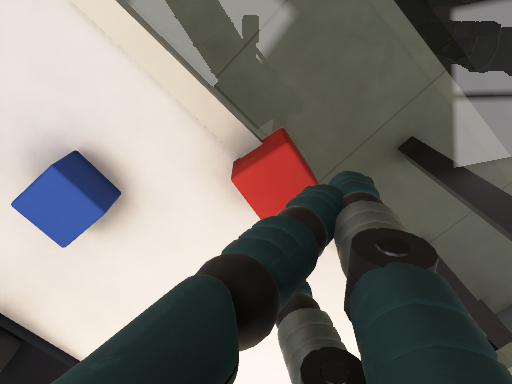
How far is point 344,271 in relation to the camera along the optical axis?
0.285ft

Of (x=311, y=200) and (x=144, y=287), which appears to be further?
(x=144, y=287)

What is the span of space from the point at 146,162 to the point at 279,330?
134mm

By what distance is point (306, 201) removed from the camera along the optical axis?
10.0 cm

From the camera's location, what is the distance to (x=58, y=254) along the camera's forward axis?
0.761 ft

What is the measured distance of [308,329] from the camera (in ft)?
0.344

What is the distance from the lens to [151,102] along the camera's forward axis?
0.195 m

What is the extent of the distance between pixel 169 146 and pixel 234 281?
0.497ft

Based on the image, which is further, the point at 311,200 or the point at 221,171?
the point at 221,171

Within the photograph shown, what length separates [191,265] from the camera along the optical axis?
23.7cm

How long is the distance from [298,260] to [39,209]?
16.6 cm

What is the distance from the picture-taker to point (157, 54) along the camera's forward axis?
18.3 centimetres

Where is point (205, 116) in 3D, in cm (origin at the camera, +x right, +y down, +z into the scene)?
(-2.8, -4.1, 19.5)

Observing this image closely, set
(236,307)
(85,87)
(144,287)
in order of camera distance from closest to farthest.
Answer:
(236,307), (85,87), (144,287)

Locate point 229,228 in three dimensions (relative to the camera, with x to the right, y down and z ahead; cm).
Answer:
(-1.7, 2.3, 22.6)

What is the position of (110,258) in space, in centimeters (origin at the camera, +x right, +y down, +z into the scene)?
(-9.5, 4.3, 23.4)

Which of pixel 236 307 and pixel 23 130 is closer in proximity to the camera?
pixel 236 307

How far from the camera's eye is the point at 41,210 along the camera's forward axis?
0.190m

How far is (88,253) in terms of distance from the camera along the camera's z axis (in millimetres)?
232

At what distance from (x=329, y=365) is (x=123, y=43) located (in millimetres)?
171

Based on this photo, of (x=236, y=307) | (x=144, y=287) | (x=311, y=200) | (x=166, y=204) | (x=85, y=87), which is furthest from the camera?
(x=144, y=287)

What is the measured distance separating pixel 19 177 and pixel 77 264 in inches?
2.56
